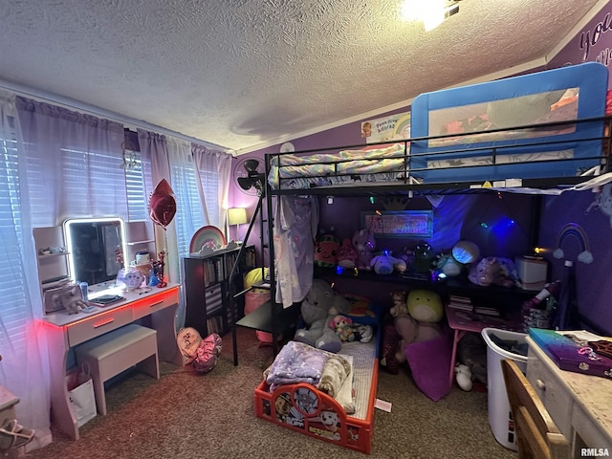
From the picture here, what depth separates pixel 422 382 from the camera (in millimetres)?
1990

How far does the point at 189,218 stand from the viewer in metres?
2.93

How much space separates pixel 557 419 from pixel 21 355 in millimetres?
2959

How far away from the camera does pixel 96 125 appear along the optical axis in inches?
81.2

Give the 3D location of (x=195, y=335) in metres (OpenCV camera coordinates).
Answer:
(-1.15, 1.10, 2.58)

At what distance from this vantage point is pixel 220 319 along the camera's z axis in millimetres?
2967

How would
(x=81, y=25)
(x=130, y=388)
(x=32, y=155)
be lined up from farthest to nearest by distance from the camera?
(x=130, y=388)
(x=32, y=155)
(x=81, y=25)

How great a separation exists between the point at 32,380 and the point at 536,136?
11.0ft

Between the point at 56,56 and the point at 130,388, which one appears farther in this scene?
the point at 130,388

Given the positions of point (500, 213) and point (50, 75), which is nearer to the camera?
point (50, 75)

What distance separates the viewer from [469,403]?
1.85m

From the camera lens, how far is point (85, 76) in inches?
63.2

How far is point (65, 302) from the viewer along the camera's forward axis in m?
1.77

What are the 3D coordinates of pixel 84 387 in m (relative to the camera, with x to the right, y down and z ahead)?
(-1.55, 1.11, 1.74)

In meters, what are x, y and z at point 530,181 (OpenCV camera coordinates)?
(1.13, -0.24, 1.25)

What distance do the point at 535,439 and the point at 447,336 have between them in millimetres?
1587

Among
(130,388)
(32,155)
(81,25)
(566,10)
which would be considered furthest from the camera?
(130,388)

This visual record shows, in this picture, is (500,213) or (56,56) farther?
(500,213)

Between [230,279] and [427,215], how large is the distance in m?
2.08

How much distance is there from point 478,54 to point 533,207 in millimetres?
1373

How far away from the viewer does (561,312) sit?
163 centimetres

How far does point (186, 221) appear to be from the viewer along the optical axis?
9.59ft

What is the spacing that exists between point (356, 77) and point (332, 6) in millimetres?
805
